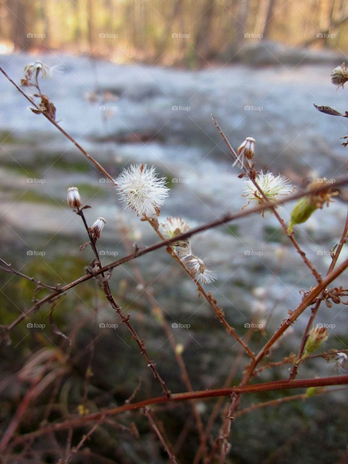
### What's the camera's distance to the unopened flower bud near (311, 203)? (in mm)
From where the picture was taken, the unopened flower bud near (311, 203) is about 103 millimeters away.

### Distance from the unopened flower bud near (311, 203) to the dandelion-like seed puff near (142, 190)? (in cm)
The distance of the dandelion-like seed puff near (142, 190) from the unopened flower bud near (311, 203) is about 4.5 centimeters.

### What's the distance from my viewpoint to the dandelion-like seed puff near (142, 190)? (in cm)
Seen from the camera, the dandelion-like seed puff near (142, 190) lies at a depth of 12.5 centimeters.

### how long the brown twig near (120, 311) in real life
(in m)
The real-world length of the brown twig near (120, 311) comes to approximately 0.050 meters.

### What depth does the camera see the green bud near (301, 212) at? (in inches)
Relative to the camera, the green bud near (301, 212) sits at a depth of 4.2 inches.

